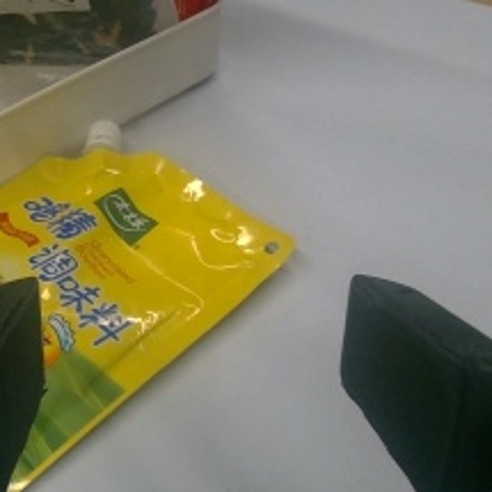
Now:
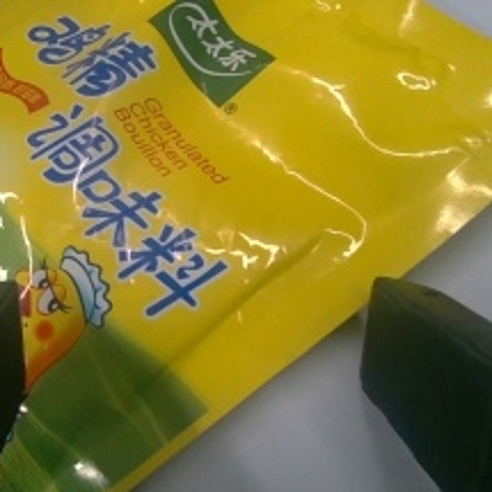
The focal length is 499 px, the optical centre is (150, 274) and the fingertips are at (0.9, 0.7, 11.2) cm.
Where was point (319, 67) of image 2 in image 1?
[181, 227]
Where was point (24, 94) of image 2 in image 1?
[23, 237]
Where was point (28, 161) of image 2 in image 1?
[29, 271]
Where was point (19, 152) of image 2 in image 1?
[23, 266]
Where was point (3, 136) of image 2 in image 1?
[13, 258]
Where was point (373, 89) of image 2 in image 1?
[206, 238]
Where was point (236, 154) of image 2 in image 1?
[139, 269]
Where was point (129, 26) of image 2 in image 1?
[82, 204]
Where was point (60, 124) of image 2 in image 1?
[46, 252]
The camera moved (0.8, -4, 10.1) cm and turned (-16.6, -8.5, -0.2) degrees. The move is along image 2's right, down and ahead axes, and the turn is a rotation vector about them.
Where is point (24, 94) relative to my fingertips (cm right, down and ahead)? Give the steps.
Same point in image 1: (23, 237)
Lens distortion: small
Corrected for the turn = (23, 237) rotated by (16.6, 8.5, 0.2) degrees = (95, 87)
Shift in x = 95 - 24 = 71 px
Pixels from centre = 95 - 150 = -55 px
Depth = (focal length * move right - pixels from centre * move ahead) / shift = (499 * 0.8 - (-55) * 10.1) / 71 = (399.2 - (-555.5)) / 71 = 954.7 / 71 = 13.4 cm
Right of the camera = (x - centre x) * depth / focal length = (24 - 150) * 13.4 / 499 = -3.4 cm
Down from the camera = (y - centre y) * depth / focal length = (94 - 274) * 13.4 / 499 = -4.8 cm
Offset = (right, down, depth) - fingertips = (-3.4, -4.8, 13.4) - (0.9, 0.7, 11.2) = (-4.3, -5.5, 2.2) cm
If I closed now, would that point be between the fingertips? no
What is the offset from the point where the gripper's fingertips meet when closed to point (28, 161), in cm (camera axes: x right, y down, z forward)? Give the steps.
Same point in image 1: (29, 271)
Lens distortion: small
Corrected for the turn = (29, 271) rotated by (16.6, 8.5, 0.2) degrees = (102, 123)
Shift in x = 102 - 28 = 74 px
Pixels from centre = 102 - 150 = -48 px
Depth = (focal length * move right - pixels from centre * move ahead) / shift = (499 * 0.8 - (-48) * 10.1) / 74 = (399.2 - (-484.8)) / 74 = 884 / 74 = 11.9 cm
Right of the camera = (x - centre x) * depth / focal length = (28 - 150) * 11.9 / 499 = -2.9 cm
Down from the camera = (y - centre y) * depth / focal length = (161 - 274) * 11.9 / 499 = -2.7 cm
Offset = (right, down, depth) - fingertips = (-2.9, -2.7, 11.9) - (0.9, 0.7, 11.2) = (-3.8, -3.4, 0.7) cm
If I closed now, would that point be between the fingertips? no
